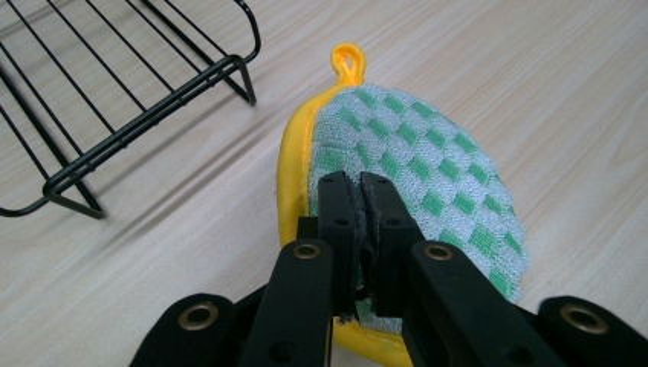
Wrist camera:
Is the spot at x=610, y=297 more in the foreground than the spot at x=569, y=34? True or false?
True

Is the spot at x=579, y=170 more in the foreground than the spot at x=538, y=40? True or false?
True

Is the spot at x=599, y=256 more in the foreground than the spot at x=349, y=272? True or false?
False

Calculate the distance from the spot at x=349, y=272 to the spot at x=579, y=170.
0.176 metres

Looking at this photo, what's the depth of the spot at x=101, y=288?
0.166 metres

Please give distance of the spot at x=569, y=34 from the spot at x=599, y=256.
0.151 metres

